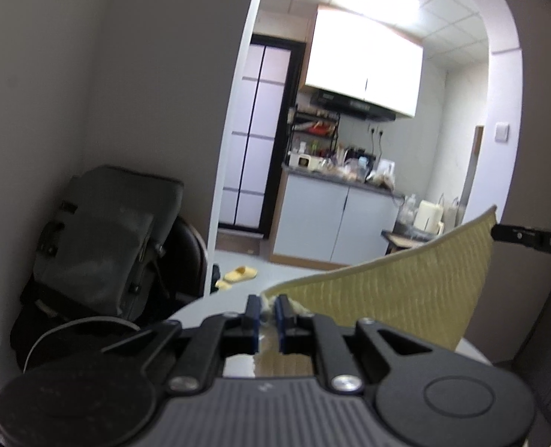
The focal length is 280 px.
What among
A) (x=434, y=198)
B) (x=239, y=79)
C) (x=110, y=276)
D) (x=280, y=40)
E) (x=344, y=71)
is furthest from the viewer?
(x=434, y=198)

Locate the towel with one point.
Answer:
[410, 291]

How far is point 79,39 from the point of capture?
1.685 ft

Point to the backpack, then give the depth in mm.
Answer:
(107, 242), 577 mm

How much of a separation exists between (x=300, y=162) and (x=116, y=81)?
1565 mm

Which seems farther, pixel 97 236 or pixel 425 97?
pixel 425 97

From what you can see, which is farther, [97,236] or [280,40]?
[280,40]

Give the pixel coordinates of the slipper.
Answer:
(238, 273)

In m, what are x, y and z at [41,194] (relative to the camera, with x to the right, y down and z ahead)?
(-0.638, -0.090, 0.552)

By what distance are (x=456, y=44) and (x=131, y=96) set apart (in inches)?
99.24

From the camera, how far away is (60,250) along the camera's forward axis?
52.3cm

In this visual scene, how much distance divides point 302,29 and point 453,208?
212.8cm

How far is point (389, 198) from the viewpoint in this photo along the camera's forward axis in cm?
212.0

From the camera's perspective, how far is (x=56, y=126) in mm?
559

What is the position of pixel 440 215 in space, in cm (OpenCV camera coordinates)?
(139.1, -8.1, 204.1)

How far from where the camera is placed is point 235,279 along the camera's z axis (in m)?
1.856

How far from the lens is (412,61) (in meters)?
1.881

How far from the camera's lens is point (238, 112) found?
239.6 centimetres

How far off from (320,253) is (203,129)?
1680 millimetres

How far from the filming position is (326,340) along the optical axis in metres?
0.081
